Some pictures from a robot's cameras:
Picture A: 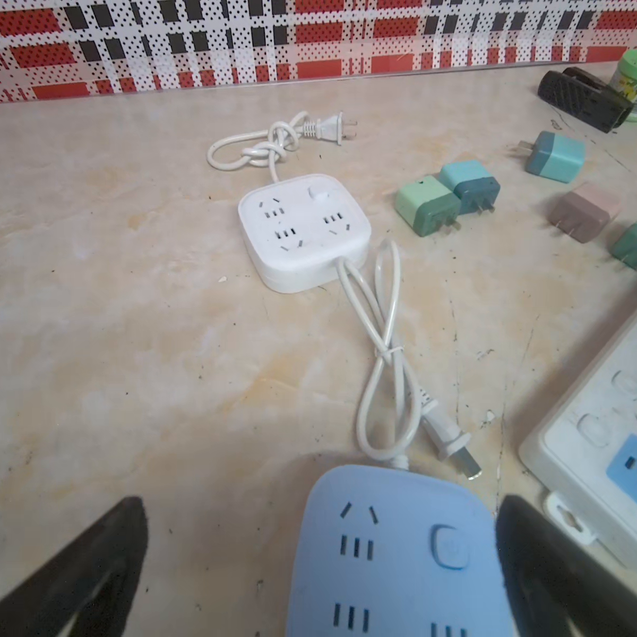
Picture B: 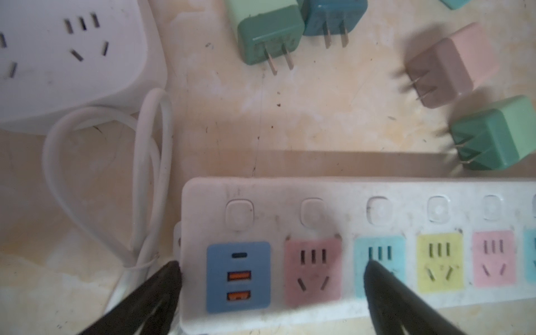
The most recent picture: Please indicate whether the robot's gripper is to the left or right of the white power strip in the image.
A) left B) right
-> B
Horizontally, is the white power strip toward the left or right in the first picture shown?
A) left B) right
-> B
